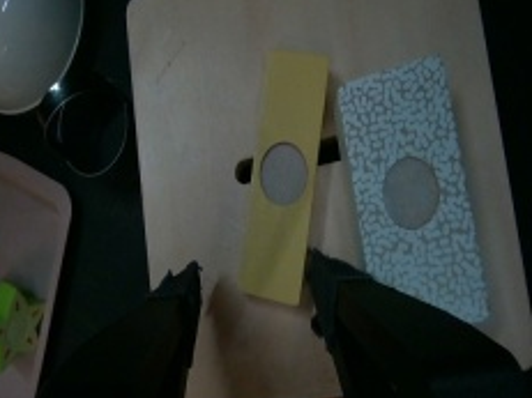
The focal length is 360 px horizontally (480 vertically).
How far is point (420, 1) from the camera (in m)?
0.14
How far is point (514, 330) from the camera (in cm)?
13.3
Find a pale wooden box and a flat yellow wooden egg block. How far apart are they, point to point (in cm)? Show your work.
Pale wooden box: pixel (192, 171), depth ≈ 16.2 cm
Flat yellow wooden egg block: pixel (282, 178), depth ≈ 14.5 cm
Difference across the image ≈ 3.8 cm
Depth difference = 16.2 - 14.5 = 1.7 cm
Straight-line distance = √(difference across the image² + depth difference²) = √(3.8² + 1.7²) = 4.2 cm
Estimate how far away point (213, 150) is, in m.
0.16
